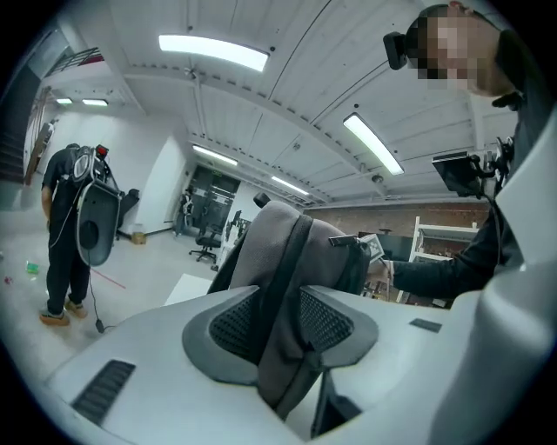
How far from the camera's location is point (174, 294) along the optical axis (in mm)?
428

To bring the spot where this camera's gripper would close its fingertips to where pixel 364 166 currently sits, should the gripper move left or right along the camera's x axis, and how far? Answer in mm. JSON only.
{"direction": "right", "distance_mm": 1719}

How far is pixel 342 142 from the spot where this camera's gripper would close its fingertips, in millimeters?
2601

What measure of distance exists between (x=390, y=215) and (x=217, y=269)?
4086mm

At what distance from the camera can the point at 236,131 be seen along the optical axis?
99.20 inches

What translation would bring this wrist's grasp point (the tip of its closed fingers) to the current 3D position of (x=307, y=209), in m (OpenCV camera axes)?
(1.023, -0.539, 4.754)

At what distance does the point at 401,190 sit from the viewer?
8.094 ft

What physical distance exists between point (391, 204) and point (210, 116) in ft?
14.862

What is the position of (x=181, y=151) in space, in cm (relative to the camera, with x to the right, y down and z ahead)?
(-273.8, -195.6, 289.4)

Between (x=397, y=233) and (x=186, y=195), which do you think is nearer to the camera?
(x=397, y=233)

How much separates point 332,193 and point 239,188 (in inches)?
126.18

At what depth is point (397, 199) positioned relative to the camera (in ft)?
8.118

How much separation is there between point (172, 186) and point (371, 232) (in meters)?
5.621

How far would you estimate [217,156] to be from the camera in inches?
115.84

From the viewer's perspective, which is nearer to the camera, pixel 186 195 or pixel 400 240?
pixel 400 240

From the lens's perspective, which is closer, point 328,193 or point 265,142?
point 265,142

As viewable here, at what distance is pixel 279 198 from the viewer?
15.595ft

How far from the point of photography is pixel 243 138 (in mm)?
2741

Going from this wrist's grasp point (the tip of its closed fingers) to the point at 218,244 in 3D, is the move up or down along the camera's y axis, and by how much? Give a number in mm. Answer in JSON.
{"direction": "down", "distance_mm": 477}

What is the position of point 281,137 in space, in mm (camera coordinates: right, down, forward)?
(27, -1704, 2393)

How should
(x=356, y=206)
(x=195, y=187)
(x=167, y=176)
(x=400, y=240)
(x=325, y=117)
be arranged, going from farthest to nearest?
(x=195, y=187) > (x=356, y=206) > (x=167, y=176) > (x=400, y=240) > (x=325, y=117)

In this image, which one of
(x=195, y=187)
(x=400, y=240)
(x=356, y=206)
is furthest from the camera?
(x=195, y=187)

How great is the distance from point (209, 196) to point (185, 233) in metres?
1.564

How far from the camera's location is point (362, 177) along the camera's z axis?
97.83 inches

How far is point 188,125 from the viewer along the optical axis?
2.474 metres

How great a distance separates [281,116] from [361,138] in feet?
3.790

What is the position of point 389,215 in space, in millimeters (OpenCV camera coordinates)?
(2611, -163, 2621)
